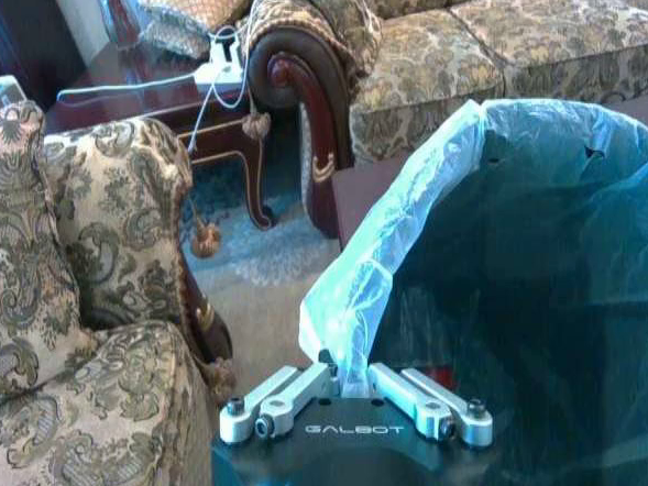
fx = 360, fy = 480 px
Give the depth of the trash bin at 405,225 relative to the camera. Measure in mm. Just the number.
172
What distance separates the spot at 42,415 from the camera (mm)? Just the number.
633
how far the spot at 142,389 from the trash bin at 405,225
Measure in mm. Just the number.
632
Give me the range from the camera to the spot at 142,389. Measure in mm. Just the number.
645
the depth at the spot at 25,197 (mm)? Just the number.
644
